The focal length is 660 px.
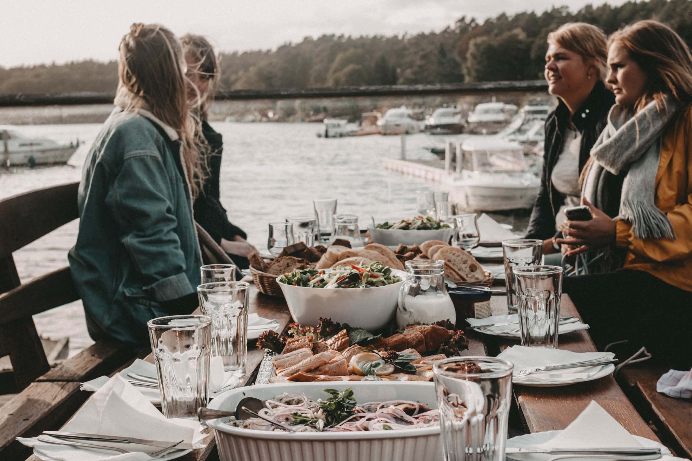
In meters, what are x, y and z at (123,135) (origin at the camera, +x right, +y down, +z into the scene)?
(-0.79, -0.34, 2.33)

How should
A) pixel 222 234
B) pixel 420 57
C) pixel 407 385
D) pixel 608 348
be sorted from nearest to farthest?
1. pixel 407 385
2. pixel 608 348
3. pixel 222 234
4. pixel 420 57

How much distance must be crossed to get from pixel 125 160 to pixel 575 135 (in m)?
2.18

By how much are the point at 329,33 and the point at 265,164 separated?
75.9 inches

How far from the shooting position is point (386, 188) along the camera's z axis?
7.00 m

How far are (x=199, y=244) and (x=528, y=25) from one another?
797 cm

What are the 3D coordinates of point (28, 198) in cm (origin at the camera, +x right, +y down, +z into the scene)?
(-108, -11, 224)

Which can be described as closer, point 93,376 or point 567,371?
point 567,371

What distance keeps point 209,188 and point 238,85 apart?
141 cm

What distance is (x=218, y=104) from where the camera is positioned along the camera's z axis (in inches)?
126

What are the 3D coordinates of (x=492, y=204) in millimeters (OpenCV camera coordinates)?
(4144, -733, 18609)

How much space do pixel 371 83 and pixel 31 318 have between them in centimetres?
235

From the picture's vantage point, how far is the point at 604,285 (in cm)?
243

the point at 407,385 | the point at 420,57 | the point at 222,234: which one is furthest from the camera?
the point at 420,57

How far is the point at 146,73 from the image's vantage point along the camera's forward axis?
2.52 metres

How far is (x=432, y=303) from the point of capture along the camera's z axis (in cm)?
141

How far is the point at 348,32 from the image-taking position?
240 inches

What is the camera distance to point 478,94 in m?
3.20

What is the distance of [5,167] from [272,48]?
2.58m

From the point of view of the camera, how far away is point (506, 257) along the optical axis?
172cm

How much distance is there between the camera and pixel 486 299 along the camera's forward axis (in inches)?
63.7

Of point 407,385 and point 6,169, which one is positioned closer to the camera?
point 407,385

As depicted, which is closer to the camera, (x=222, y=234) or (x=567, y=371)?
(x=567, y=371)
